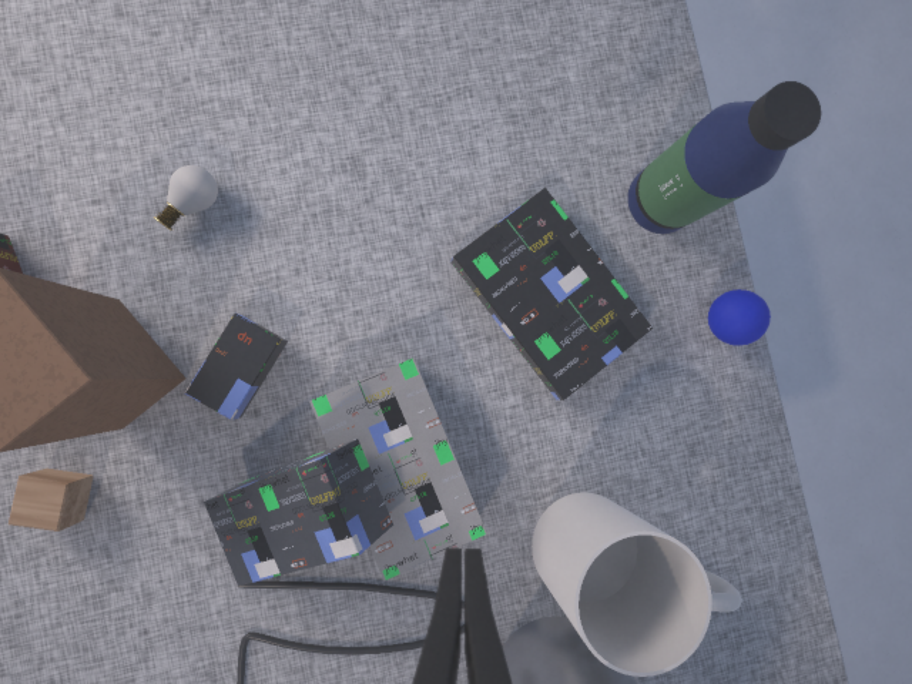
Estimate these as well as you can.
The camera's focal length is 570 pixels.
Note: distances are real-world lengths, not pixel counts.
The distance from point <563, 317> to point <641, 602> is 7.6 inches.
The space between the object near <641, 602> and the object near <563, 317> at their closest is 2.7 inches.
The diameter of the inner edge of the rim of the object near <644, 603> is 2.8 inches.
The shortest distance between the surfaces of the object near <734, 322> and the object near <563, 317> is 1.7 inches.
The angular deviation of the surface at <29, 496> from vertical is 90°.
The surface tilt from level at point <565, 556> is 90°.
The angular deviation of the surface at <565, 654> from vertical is 2°.
